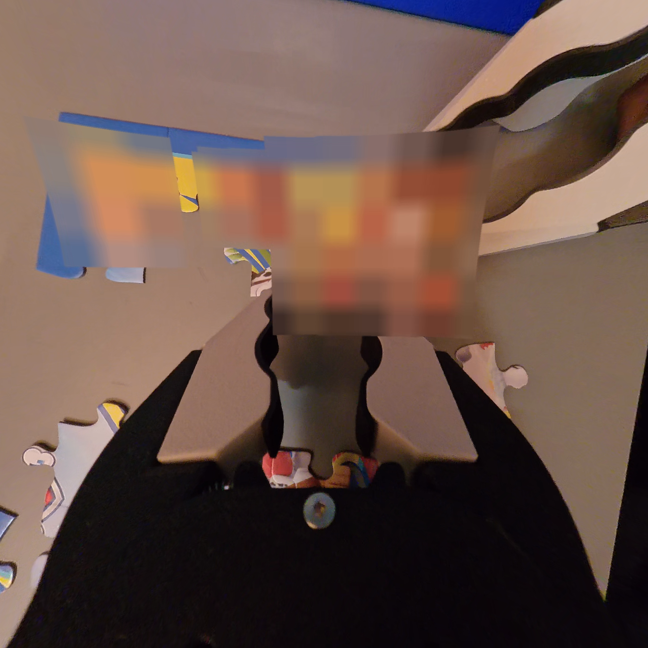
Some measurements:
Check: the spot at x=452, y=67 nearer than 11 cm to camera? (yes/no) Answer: No.
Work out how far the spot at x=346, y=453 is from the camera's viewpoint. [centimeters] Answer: 15.2 cm.
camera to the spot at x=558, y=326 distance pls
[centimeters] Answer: 15.9 cm.
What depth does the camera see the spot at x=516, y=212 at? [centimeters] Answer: 11.7 cm.
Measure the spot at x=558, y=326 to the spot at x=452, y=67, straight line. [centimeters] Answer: 16.3 cm.
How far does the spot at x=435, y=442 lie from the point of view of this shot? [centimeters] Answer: 6.6 cm.
